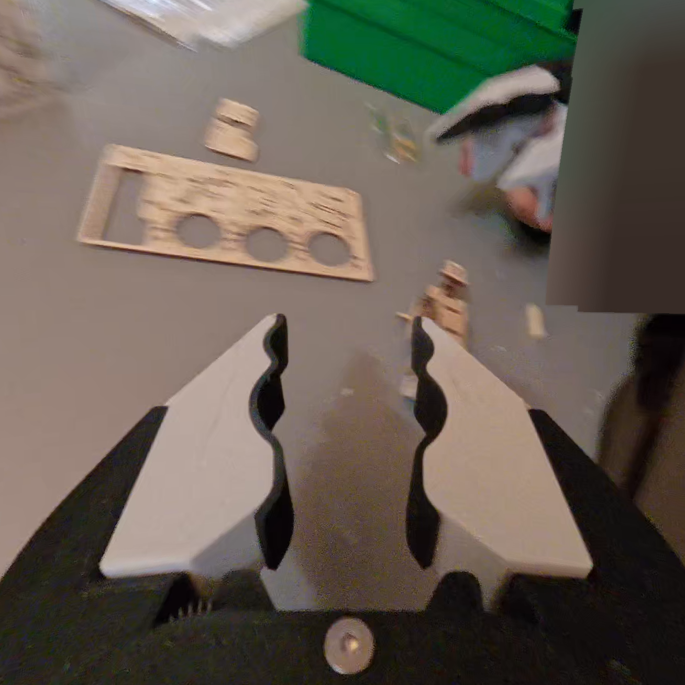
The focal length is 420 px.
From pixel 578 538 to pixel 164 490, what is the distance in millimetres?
69

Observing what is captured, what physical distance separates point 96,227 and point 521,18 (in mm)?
377

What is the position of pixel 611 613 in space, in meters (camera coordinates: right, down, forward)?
(0.036, 0.037, 0.054)

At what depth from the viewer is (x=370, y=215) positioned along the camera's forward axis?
1.059 feet

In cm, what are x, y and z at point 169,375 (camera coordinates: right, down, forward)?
(-8.4, 1.7, 21.0)

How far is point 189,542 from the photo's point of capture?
0.213 feet

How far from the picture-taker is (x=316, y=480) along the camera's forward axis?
0.655 ft

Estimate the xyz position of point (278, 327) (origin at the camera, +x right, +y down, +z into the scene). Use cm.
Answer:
(-1.9, -0.4, 12.5)

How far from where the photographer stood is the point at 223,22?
42.0 cm

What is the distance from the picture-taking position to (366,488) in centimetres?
20.4

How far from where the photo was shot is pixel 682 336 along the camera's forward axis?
0.289 meters

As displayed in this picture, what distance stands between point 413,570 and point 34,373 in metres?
0.193

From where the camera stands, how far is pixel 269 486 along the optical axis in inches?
2.91

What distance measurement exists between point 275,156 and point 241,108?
5.5 centimetres

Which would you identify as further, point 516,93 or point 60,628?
point 516,93

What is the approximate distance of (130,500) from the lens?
0.072 metres

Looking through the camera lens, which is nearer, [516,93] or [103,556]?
[103,556]

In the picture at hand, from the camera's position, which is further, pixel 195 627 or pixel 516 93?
pixel 516 93

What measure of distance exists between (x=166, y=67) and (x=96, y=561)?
40.1 centimetres

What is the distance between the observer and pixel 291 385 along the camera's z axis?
22.5 cm

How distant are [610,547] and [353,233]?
26.5 cm
